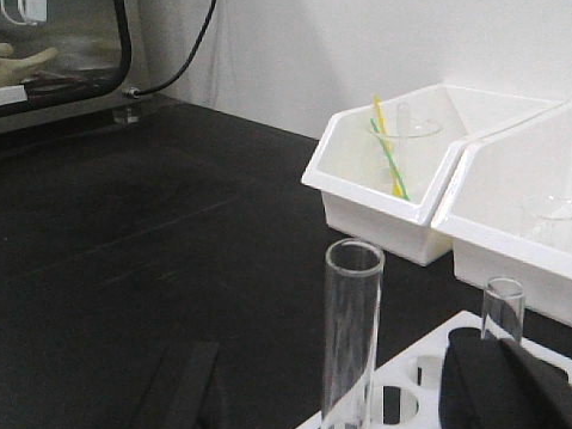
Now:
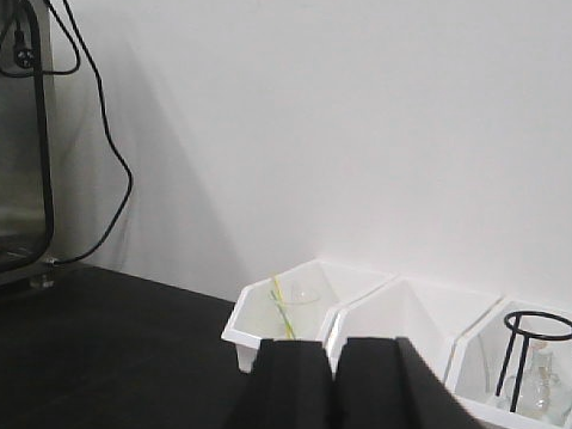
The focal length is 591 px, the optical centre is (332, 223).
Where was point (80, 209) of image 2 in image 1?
[167, 33]
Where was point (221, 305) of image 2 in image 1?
hidden
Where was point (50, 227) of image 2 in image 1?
[127, 49]
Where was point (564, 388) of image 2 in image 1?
out of view
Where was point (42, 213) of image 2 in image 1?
[117, 32]
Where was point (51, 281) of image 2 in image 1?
[136, 116]
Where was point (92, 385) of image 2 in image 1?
[148, 232]
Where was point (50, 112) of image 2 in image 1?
out of view
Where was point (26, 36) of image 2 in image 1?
out of view
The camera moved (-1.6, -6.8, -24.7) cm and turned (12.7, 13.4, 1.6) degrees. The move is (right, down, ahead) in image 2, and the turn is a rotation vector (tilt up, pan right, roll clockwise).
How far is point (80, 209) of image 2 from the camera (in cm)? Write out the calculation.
Match in image 1: (167, 33)
Lens distortion: small
With the camera's turn undone = (167, 33) rotated by (-12.7, -13.4, -1.6) degrees = (12, 166)
Parallax in x = 12 - 80 = -68 px
Pixels from centre = 12 - 332 = -320 px
Depth = (focal length * move right - pixels from centre * move ahead) / parallax = (591 * (-1.6) - (-320) * (-24.7)) / (-68) = (-945.6 - 7904) / (-68) = -8849.6 / (-68) = 130.1 cm
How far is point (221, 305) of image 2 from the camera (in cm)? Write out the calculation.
Match in image 1: hidden, so can't triangulate
Estimated depth: about 110.4 cm
